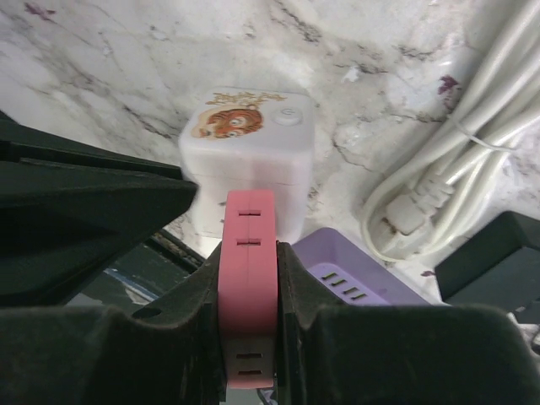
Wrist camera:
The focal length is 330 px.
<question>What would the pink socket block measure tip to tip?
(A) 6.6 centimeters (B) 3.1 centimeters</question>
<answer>A</answer>
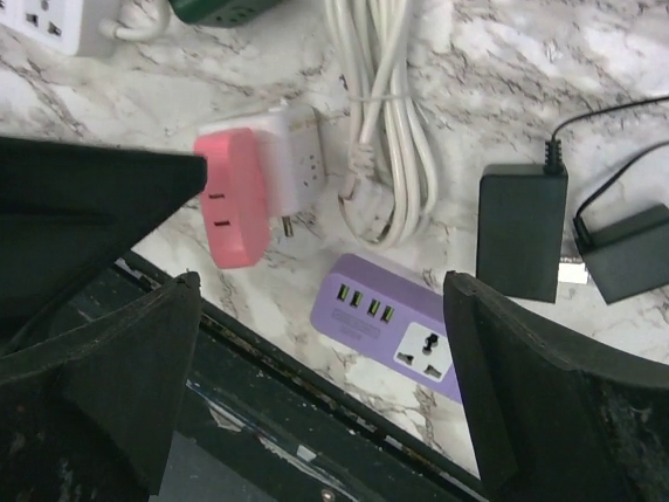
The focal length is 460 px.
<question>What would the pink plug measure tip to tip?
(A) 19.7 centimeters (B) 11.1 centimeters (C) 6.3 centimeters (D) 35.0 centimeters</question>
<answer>C</answer>
